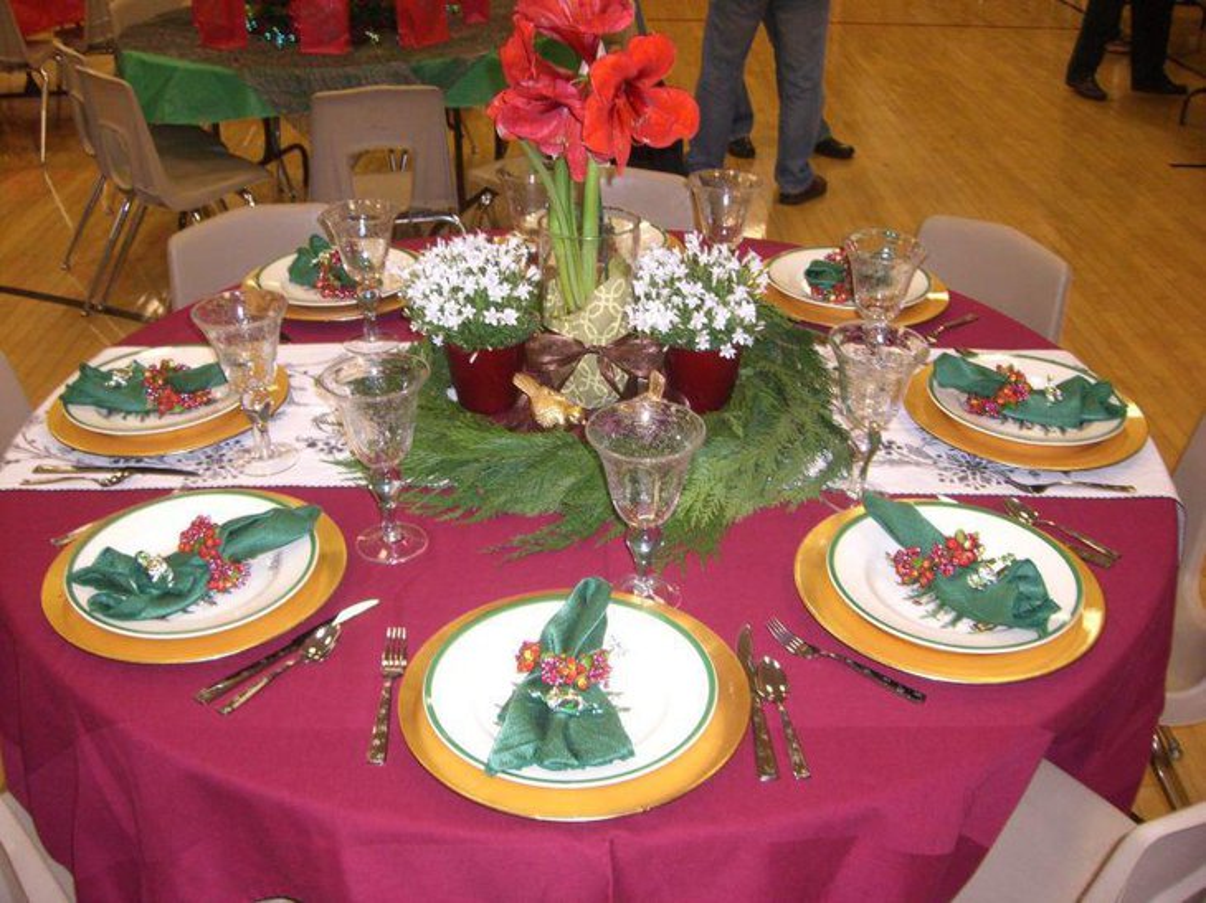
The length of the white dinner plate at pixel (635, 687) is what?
0.9 ft

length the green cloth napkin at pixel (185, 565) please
0.8 ft

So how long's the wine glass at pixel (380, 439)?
0.7 ft

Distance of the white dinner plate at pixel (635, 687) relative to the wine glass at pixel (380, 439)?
1.3 ft

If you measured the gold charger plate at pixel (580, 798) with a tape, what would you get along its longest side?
1.0 ft

